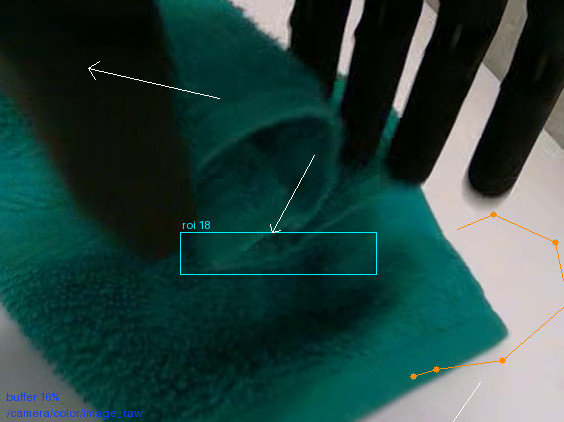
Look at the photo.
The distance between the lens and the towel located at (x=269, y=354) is 6.5 inches.
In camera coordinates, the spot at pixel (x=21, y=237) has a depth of 6.0 inches.
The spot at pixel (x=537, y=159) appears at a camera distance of 19.5 inches.
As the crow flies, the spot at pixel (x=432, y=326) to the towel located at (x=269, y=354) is 3.5 inches.
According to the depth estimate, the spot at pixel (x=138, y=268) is 6.5 inches from the camera.
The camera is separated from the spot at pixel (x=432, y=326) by 8.6 inches.
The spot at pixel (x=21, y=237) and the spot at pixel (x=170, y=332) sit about 2.1 inches from each other.
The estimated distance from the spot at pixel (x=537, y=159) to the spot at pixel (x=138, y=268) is 18.0 inches.
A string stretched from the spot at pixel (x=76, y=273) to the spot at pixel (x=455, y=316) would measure 6.5 inches.
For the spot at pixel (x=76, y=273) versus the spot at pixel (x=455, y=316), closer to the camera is the spot at pixel (x=76, y=273).
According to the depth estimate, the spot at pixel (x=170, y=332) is 6.1 inches from the camera.
